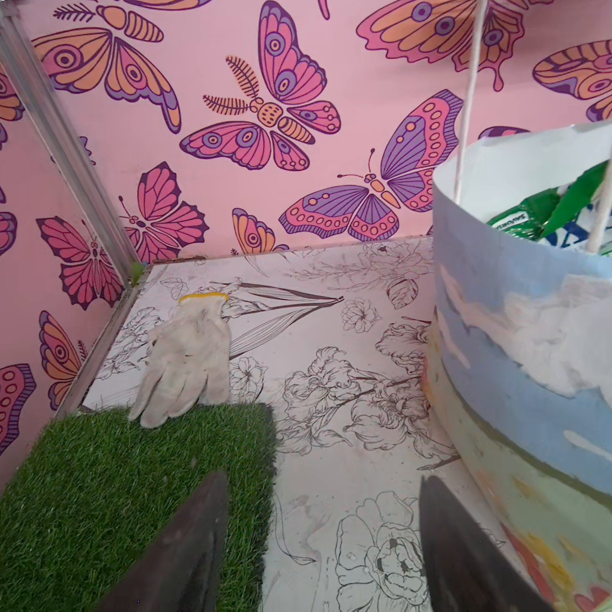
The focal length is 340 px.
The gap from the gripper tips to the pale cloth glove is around 0.387 m.
